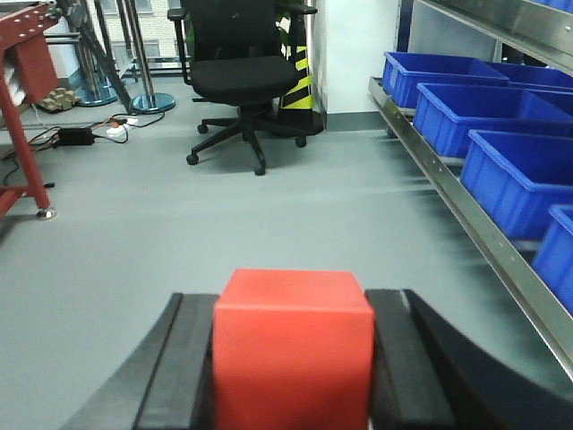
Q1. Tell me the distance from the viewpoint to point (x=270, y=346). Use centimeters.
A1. 8.9

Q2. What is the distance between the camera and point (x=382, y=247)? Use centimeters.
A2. 168.0

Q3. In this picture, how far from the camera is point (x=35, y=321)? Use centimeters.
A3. 140.7

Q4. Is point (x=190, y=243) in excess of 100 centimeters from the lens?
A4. yes

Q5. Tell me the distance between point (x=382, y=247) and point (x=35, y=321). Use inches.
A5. 47.6

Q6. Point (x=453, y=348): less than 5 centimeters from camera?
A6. no

